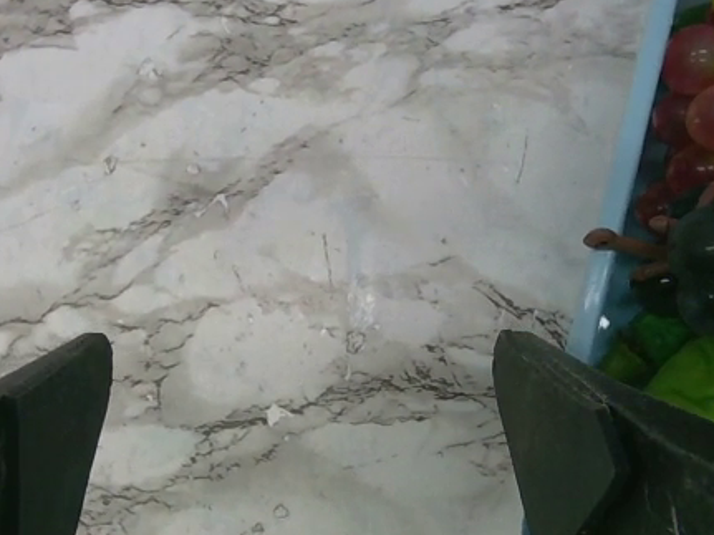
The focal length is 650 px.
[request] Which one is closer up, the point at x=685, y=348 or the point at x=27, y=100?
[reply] The point at x=685, y=348
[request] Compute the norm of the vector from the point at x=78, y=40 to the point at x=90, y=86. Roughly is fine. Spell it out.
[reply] Twenty-five millimetres
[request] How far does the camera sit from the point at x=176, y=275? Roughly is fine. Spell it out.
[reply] Two hundred seventy-three millimetres
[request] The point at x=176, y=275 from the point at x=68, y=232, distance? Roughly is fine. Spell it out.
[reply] Fifty-nine millimetres
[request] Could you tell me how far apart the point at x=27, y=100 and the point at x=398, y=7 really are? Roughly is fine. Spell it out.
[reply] One hundred seventy-nine millimetres
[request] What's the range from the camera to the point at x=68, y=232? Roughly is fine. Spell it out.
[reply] Two hundred eighty-eight millimetres
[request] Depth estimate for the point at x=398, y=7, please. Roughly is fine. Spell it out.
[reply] Two hundred sixty-two millimetres
